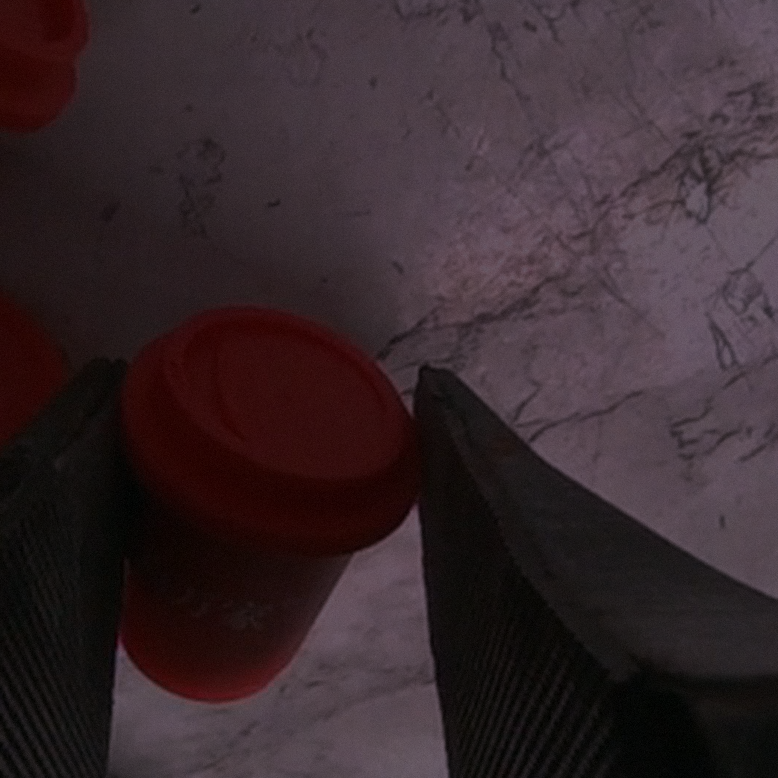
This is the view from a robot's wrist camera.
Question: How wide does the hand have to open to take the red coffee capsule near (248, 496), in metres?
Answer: 0.031 meters

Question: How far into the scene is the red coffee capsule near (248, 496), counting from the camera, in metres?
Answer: 0.123 meters

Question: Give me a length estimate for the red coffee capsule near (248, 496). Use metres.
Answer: 0.048 meters

